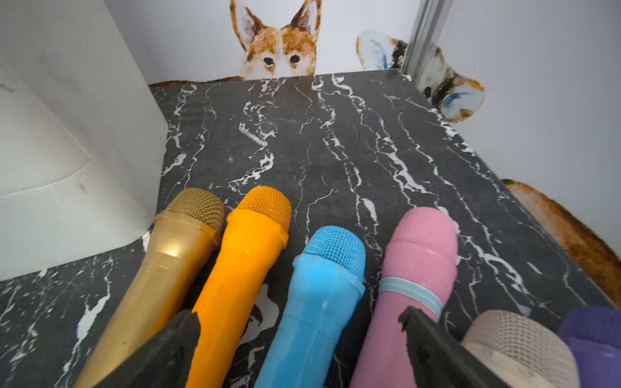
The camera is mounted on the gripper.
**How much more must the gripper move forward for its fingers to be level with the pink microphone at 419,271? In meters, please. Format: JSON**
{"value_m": 0.041}

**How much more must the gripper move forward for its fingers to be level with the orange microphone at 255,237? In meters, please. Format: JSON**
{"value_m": 0.057}

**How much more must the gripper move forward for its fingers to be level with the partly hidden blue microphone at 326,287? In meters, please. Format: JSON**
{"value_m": 0.029}

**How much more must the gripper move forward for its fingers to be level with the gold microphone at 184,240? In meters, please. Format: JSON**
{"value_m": 0.060}

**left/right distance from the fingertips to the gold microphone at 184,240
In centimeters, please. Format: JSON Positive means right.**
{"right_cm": -8.7}

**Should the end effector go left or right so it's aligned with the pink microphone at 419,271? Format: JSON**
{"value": "right"}

